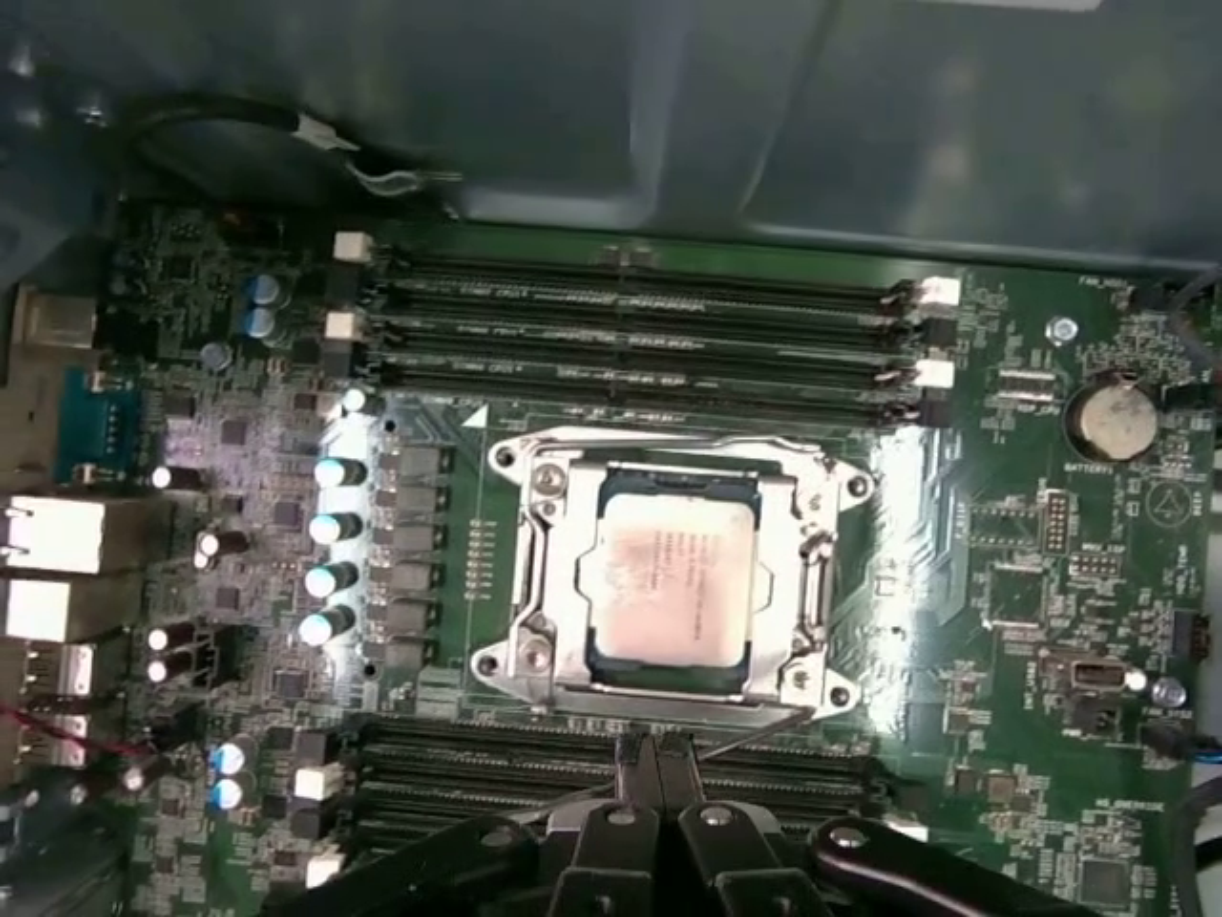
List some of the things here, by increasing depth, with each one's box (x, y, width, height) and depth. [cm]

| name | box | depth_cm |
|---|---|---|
| black cable | [1169, 778, 53, 139] | 19.0 |
| cylindrical capacitor | [197, 531, 53, 27] | 19.6 |
| cylindrical capacitor | [149, 464, 55, 27] | 19.6 |
| metal CPU socket bracket | [470, 426, 404, 300] | 19.8 |
| cylindrical capacitor | [208, 772, 46, 40] | 19.9 |
| cylindrical capacitor | [147, 651, 50, 33] | 19.9 |
| cylindrical capacitor | [210, 734, 46, 44] | 19.9 |
| cylindrical capacitor | [307, 512, 56, 34] | 19.9 |
| cylindrical capacitor | [304, 562, 55, 36] | 19.9 |
| cylindrical capacitor | [298, 606, 57, 42] | 19.9 |
| black cable | [1165, 266, 57, 108] | 19.9 |
| cylindrical capacitor | [147, 621, 50, 32] | 20.0 |
| cylindrical capacitor | [313, 457, 54, 30] | 20.0 |
| cylindrical capacitor | [340, 388, 46, 27] | 20.0 |
| cylindrical capacitor | [246, 273, 42, 35] | 20.1 |
| black RAM slot | [382, 287, 533, 65] | 20.4 |
| black RAM slot | [370, 359, 550, 67] | 20.4 |
| green motherboard | [63, 204, 1151, 713] | 20.5 |
| black RAM slot | [378, 327, 533, 63] | 20.5 |
| cylindrical capacitor | [199, 342, 34, 31] | 20.7 |

